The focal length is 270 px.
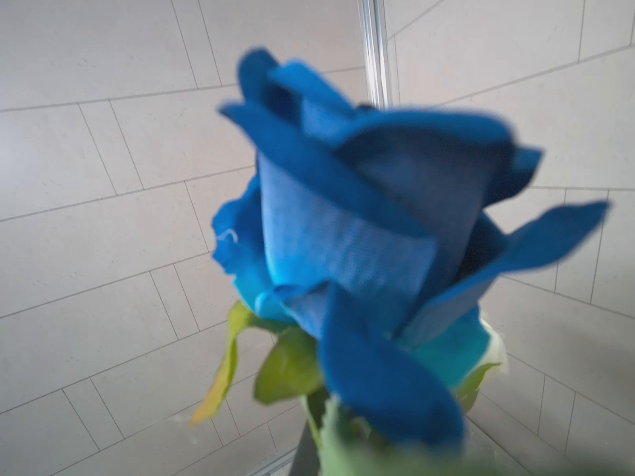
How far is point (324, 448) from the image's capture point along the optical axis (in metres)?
0.07

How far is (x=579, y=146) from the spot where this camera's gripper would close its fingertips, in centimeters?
35.6

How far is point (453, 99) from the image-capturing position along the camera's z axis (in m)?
0.40

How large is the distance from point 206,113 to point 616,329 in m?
0.62

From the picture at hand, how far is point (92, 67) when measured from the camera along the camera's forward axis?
40.3 cm

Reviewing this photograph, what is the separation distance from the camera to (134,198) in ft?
1.46

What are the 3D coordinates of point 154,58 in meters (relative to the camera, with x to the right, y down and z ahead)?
(-0.243, -0.250, 0.425)

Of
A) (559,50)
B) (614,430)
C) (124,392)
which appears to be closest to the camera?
(559,50)

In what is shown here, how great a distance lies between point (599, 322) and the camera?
0.29 m

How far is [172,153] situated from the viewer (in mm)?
452

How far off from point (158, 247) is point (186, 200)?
0.285 feet

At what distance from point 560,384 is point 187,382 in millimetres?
621

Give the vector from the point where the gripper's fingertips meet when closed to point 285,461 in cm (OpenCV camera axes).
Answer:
(-7.5, 41.0, 48.8)

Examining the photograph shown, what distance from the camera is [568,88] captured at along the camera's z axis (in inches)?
10.49

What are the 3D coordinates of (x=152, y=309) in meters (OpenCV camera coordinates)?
(-0.286, 0.117, 0.477)

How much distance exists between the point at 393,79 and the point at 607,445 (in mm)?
602

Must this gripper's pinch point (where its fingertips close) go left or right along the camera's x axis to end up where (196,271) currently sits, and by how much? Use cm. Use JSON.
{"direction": "left", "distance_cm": 22.2}

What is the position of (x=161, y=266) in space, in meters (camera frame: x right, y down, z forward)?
(-0.266, 0.047, 0.472)

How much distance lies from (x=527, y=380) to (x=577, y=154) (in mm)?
324

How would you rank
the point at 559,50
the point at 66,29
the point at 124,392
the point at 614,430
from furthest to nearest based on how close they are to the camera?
1. the point at 124,392
2. the point at 66,29
3. the point at 614,430
4. the point at 559,50

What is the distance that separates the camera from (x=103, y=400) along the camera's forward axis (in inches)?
18.63

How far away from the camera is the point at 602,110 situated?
9.69 inches

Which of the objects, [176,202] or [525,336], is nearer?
[525,336]

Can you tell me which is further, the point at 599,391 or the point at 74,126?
the point at 74,126

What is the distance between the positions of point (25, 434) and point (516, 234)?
2.312ft

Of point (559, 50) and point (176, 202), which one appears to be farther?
point (176, 202)

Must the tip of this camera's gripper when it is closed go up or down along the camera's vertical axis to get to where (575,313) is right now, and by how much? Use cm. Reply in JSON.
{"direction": "down", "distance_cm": 3.4}
